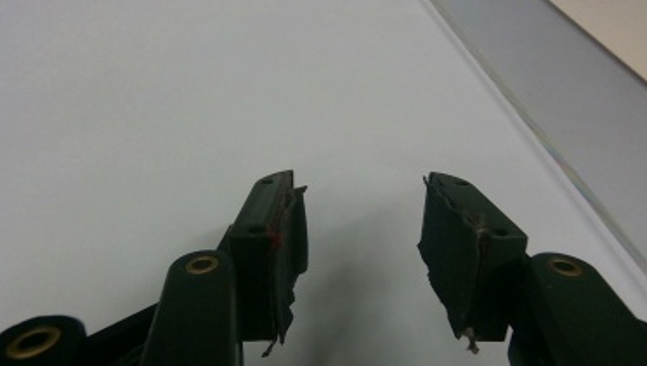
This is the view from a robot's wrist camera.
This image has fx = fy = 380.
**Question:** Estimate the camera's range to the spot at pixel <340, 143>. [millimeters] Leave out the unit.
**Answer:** 158

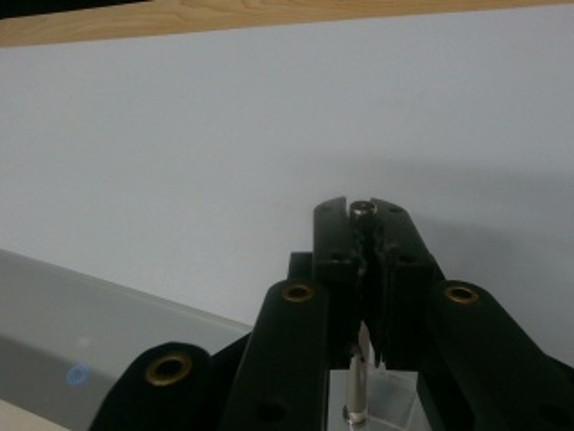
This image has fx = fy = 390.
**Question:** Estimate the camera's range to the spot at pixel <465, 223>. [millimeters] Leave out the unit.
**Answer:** 134

